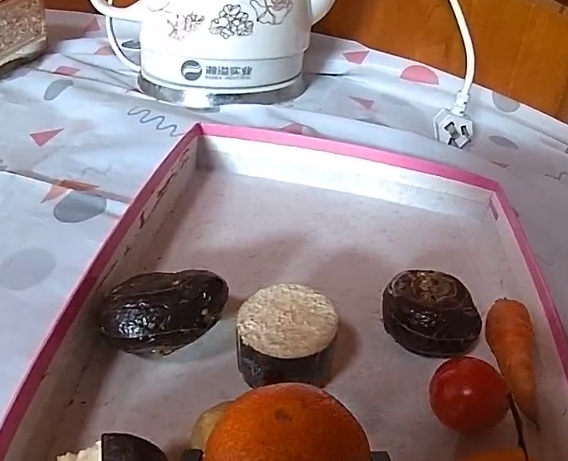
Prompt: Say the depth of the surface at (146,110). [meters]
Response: around 0.347 m

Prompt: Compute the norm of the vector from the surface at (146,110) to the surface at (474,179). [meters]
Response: around 0.233 m

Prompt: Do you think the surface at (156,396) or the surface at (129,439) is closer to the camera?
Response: the surface at (129,439)

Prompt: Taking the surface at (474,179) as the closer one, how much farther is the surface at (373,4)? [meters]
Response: around 0.207 m

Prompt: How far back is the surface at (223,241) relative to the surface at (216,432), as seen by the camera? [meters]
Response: around 0.140 m

